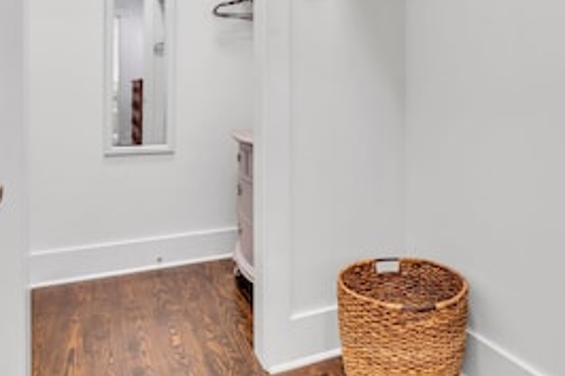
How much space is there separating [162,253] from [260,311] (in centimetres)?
126

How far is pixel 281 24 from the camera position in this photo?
1760 mm

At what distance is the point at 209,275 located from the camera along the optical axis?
290cm

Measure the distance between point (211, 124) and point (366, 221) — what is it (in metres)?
1.40

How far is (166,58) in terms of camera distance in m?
2.95

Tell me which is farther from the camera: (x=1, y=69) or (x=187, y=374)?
(x=187, y=374)

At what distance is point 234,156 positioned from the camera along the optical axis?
3129mm

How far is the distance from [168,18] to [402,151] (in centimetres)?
160

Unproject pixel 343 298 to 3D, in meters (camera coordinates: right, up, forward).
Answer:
(0.20, -0.32, 1.67)

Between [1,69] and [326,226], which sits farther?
[326,226]

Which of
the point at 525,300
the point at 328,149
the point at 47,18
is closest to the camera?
the point at 525,300

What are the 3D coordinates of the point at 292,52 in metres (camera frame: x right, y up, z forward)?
(0.04, 0.46, 1.79)

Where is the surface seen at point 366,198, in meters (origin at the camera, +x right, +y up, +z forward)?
(0.32, -0.03, 1.95)

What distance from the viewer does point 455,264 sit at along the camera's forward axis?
1754 millimetres

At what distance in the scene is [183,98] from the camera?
3017 millimetres

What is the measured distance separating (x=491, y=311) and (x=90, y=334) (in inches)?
58.6

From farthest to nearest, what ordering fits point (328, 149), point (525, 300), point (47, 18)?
point (47, 18), point (328, 149), point (525, 300)

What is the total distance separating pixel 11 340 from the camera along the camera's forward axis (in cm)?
167

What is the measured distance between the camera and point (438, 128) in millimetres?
1770

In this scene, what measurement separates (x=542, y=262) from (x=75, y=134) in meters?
2.31

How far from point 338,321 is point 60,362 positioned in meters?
0.95

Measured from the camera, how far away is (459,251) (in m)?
1.73

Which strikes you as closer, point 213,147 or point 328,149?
point 328,149
